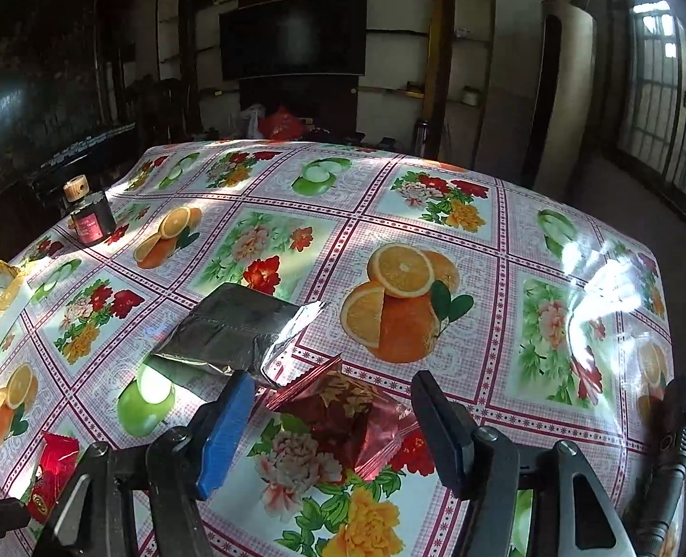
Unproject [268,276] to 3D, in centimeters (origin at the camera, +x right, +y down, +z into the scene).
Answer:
(-5.5, -0.2, 21.3)

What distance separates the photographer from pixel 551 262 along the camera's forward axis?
19.6 cm

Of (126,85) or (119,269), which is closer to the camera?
(119,269)

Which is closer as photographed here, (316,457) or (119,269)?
(316,457)

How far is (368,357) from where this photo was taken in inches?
6.53

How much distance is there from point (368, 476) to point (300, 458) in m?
0.039

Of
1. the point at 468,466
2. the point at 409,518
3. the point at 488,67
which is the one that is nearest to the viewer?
the point at 468,466

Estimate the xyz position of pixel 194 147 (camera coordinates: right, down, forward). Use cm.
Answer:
(-24.0, -21.9, 40.8)

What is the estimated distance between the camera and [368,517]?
0.104 metres

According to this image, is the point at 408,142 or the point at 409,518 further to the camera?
the point at 408,142

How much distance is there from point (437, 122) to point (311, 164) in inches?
70.71

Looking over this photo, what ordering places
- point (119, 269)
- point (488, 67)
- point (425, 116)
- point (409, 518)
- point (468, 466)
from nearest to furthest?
1. point (468, 466)
2. point (409, 518)
3. point (119, 269)
4. point (488, 67)
5. point (425, 116)

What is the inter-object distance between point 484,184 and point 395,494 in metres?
0.282

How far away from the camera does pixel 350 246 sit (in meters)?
0.217

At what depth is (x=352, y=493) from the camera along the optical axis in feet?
0.372

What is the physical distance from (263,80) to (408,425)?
254.2cm

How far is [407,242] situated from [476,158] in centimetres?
184.7

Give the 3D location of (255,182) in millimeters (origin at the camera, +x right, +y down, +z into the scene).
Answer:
(-91, -103, 292)

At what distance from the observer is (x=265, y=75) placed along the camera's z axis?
185.5 cm

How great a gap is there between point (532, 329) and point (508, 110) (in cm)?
184.9

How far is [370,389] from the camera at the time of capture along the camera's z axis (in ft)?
0.427

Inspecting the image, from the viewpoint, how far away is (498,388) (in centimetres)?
14.3

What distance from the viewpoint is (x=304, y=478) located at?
118mm
